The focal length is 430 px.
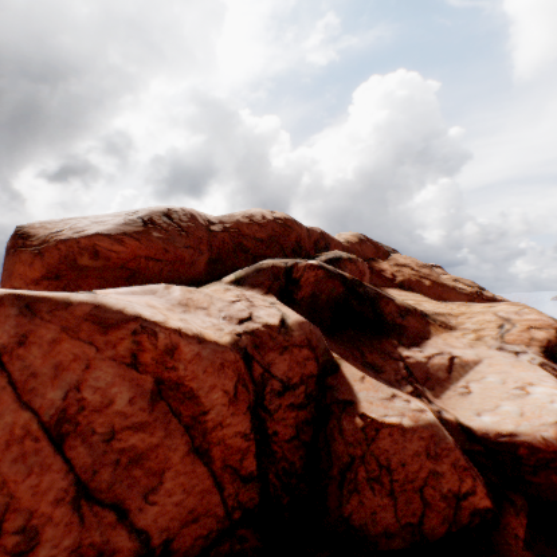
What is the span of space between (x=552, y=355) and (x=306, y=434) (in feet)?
45.1

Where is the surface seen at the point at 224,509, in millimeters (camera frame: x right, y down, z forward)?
(-1874, 7606, 14704)

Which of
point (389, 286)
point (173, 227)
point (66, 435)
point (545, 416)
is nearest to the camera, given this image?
point (66, 435)

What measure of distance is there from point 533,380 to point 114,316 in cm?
1722

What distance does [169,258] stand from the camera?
24774 mm

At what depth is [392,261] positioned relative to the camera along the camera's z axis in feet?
129

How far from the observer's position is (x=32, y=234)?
24.1m

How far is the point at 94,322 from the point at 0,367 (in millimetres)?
3077

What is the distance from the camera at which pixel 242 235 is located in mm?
27824

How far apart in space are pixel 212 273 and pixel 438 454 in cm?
1593

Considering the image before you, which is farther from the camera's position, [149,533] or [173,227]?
[173,227]

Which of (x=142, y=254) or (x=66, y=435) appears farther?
(x=142, y=254)

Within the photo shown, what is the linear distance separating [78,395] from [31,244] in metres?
14.9

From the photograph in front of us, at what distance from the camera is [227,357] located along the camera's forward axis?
15415mm

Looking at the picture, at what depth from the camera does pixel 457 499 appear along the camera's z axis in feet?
49.9

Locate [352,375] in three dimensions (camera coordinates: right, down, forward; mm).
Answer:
(2854, 3838, 18071)

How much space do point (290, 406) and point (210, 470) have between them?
3835 millimetres

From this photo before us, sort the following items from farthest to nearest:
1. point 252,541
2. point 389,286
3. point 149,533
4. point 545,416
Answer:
1. point 389,286
2. point 545,416
3. point 252,541
4. point 149,533

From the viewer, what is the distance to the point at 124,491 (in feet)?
41.1

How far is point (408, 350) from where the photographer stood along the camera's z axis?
22.1 m

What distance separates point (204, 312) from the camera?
1819 cm

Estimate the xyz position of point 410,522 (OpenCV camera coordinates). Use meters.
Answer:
(4.05, 7.68, 14.75)

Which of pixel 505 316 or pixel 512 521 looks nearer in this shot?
pixel 512 521
